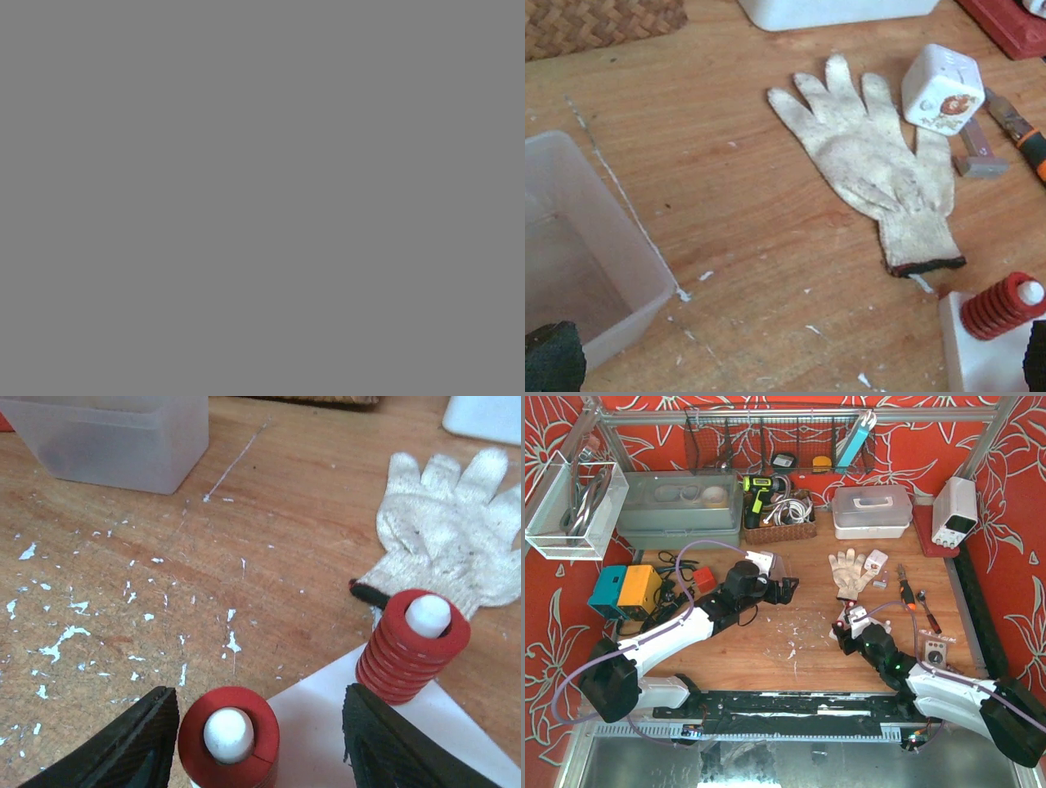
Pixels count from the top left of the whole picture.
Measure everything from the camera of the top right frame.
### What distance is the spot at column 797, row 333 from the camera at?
11.7 inches.

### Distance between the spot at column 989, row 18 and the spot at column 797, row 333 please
18.7 inches.

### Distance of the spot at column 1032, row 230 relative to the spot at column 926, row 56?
7.3 inches.

